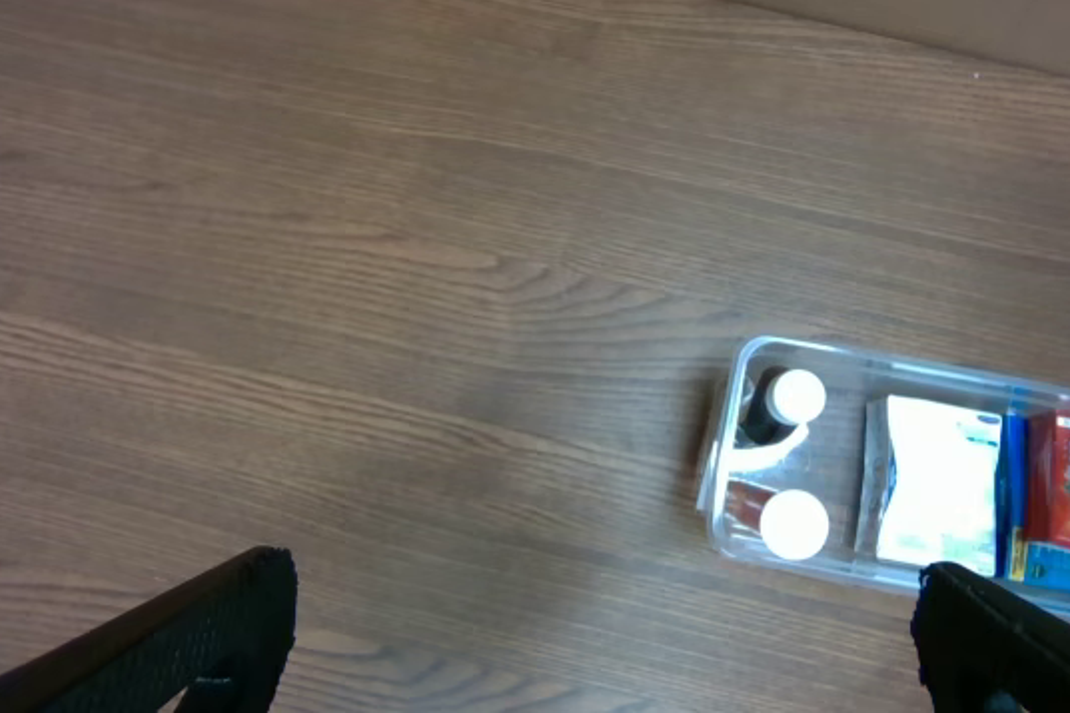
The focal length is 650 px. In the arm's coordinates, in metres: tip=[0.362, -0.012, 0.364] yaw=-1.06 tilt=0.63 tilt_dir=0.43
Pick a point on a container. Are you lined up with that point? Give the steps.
Container: pixel (815, 470)
Going straight down, the gripper lands at: (569, 491)
Gap right in the picture ≈ 0.179 m
Gap up in the picture ≈ 0.017 m
Picture right, in the arm's axes = (cos(yaw), sin(yaw)) = (cos(-1.06), sin(-1.06)) = (0.489, -0.872)
Picture up, in the arm's axes = (-sin(yaw), cos(yaw)) = (0.872, 0.489)
Move = gap right × picture right + gap up × picture up = 0.179 × (0.489, -0.872) + 0.017 × (0.872, 0.489) = (0.102, -0.148) m
Goal = tip + move = (0.362, -0.012) + (0.102, -0.148) = (0.464, -0.160) m
Length of the move = √(0.102² + (-0.148)²) = 0.180 m
Lined up (within 0.02 m)? 0.180 ≥ 0.02, so no
